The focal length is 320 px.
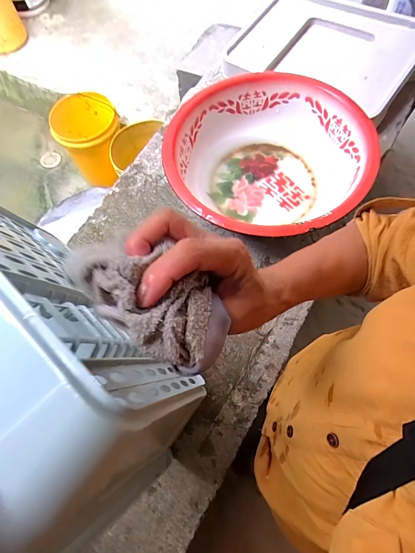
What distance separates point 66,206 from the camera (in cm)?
126.1

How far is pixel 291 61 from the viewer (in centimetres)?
91.7

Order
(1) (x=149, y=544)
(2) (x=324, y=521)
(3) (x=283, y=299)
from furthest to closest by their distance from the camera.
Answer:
1. (1) (x=149, y=544)
2. (2) (x=324, y=521)
3. (3) (x=283, y=299)

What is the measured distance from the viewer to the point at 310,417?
0.32m

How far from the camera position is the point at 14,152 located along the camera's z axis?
1.91 meters

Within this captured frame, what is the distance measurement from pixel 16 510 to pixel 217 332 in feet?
0.55

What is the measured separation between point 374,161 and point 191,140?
324 mm

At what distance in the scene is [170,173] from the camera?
528 mm

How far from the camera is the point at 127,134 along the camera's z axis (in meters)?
1.40

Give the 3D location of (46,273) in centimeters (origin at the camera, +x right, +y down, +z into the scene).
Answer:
(-18.4, -0.4, 36.5)

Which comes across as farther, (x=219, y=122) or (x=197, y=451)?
(x=219, y=122)

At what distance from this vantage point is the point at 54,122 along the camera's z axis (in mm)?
1595

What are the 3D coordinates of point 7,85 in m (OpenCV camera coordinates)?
(-1.199, -1.143, 1.960)

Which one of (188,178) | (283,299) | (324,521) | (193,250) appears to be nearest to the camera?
(193,250)

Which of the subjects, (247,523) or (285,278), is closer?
(285,278)

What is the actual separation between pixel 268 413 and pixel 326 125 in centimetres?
53.5

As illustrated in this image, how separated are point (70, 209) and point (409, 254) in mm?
1228

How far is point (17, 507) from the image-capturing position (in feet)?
0.63

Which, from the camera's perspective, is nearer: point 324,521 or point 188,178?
point 324,521

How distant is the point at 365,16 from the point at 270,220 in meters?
0.60

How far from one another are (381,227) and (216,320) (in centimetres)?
24.1

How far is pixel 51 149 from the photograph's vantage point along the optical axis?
1940 millimetres

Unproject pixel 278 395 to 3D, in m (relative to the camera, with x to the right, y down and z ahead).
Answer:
(0.106, 0.176, 0.460)
